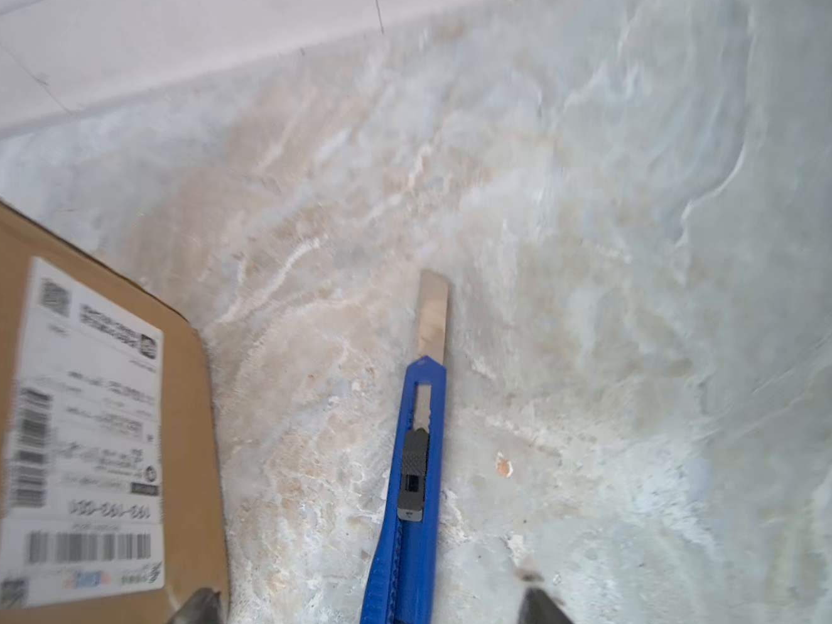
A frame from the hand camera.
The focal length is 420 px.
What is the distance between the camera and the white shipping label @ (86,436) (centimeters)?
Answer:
Depth: 18.1 centimeters.
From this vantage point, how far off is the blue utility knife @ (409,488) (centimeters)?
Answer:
22.0 centimeters.
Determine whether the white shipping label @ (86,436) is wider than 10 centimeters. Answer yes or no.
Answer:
No
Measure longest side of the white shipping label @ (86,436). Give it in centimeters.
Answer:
It's about 12.7 centimeters long.
